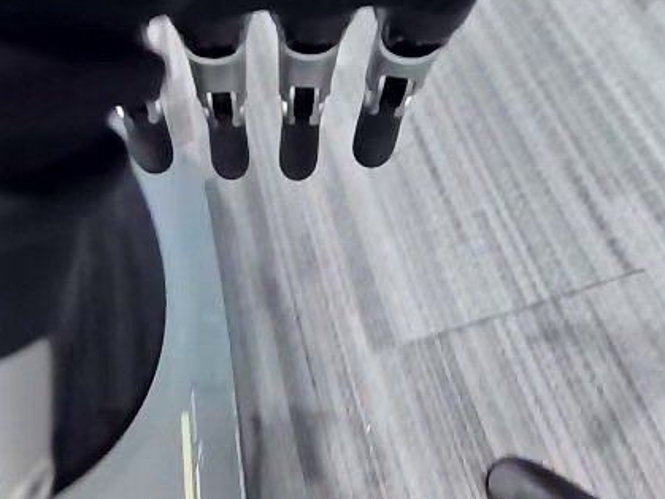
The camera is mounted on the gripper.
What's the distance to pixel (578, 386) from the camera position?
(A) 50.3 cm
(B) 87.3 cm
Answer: A
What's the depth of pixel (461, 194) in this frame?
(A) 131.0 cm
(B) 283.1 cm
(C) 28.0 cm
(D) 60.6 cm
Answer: D
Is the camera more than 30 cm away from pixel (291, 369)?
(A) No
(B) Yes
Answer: B
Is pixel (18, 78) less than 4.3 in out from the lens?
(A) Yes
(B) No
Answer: A
